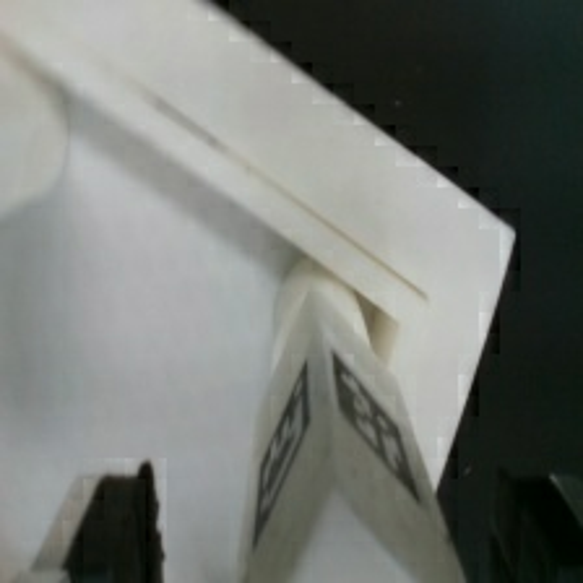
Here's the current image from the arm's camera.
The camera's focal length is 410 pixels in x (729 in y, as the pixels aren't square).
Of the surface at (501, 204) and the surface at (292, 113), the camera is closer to the surface at (292, 113).
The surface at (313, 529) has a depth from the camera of 63 mm.
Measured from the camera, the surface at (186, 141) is 125 mm away.
